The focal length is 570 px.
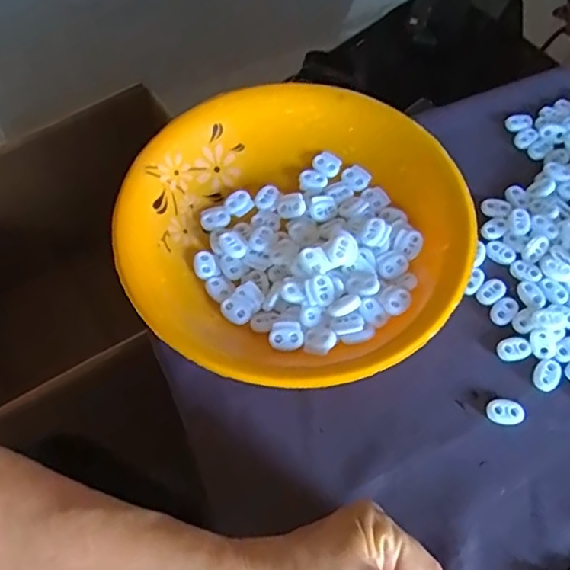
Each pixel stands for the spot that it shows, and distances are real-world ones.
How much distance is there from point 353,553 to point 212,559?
0.066m

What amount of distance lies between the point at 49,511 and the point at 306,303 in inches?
7.50

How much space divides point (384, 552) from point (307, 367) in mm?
113

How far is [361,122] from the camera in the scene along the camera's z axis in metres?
0.449

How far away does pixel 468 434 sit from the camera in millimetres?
362

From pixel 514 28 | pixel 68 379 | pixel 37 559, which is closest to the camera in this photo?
pixel 37 559

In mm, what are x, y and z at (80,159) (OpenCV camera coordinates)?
(-318, -195, 883)

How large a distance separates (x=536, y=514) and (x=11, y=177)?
79.2 centimetres

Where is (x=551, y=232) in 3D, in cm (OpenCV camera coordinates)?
(19.8, -3.9, 42.3)

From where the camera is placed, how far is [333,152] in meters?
0.455

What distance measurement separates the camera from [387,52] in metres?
0.769

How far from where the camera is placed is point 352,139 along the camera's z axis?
453mm

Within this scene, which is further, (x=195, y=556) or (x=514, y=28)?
(x=514, y=28)

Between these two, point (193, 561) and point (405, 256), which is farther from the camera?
point (405, 256)

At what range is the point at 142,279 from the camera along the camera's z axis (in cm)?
37.6

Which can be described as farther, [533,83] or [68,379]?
[68,379]

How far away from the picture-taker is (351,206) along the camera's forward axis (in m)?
0.431

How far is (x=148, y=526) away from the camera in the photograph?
0.883ft

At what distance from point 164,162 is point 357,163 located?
5.91 inches

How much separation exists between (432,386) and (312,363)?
8.3 centimetres

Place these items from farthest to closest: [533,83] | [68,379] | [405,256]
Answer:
[68,379] > [533,83] > [405,256]

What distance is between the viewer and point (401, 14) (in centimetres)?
78.6

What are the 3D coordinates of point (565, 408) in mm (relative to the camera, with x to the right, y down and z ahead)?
(182, 80, 370)
